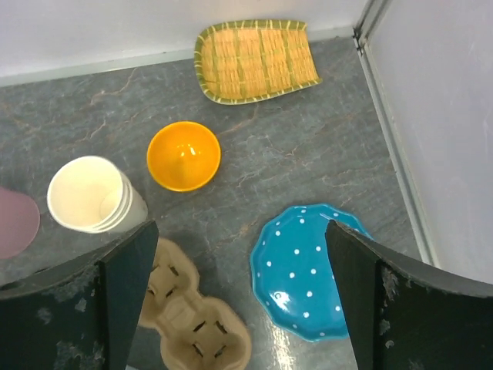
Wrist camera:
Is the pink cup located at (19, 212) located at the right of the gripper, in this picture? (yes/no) No.
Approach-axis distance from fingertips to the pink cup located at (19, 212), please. Approx. 18.0cm.
